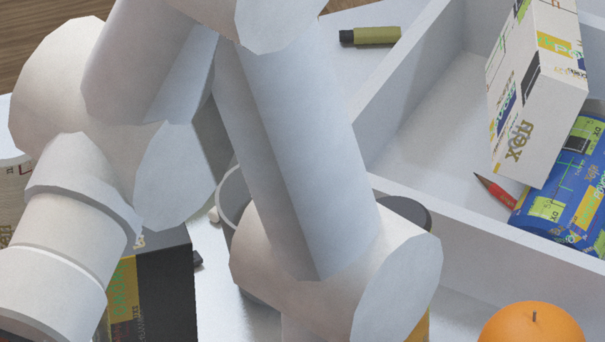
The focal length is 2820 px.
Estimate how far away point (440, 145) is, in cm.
225.0
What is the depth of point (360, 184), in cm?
178.9
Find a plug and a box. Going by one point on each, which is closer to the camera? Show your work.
Plug: at (371, 35), depth ≈ 233.7 cm
Box: at (534, 88), depth ≈ 206.2 cm
Depths: 206.2 < 233.7
Closer to the camera: box
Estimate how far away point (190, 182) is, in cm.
174.0
